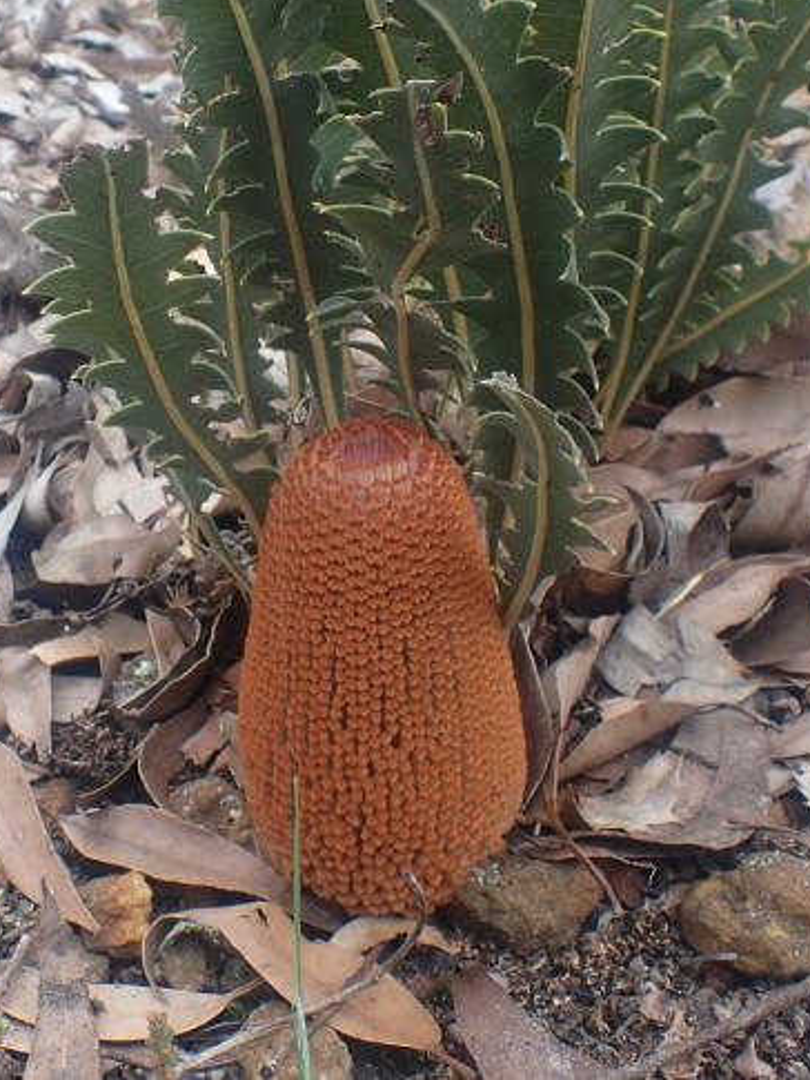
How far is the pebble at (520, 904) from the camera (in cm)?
37.2
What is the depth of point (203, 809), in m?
0.412
